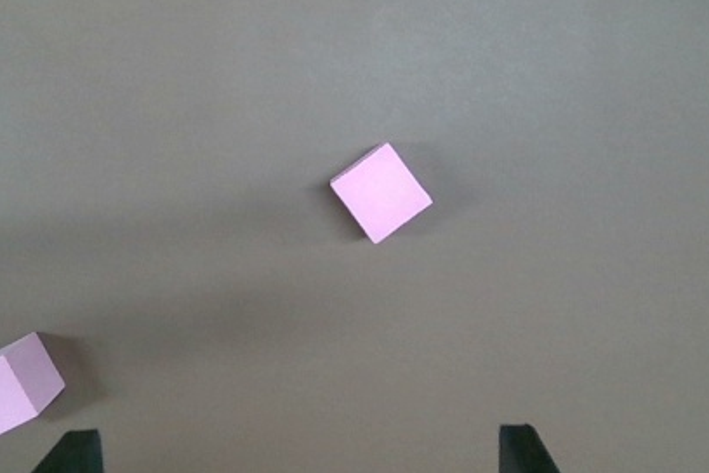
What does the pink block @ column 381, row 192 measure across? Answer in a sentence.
The breadth of the pink block @ column 381, row 192 is about 57 mm.
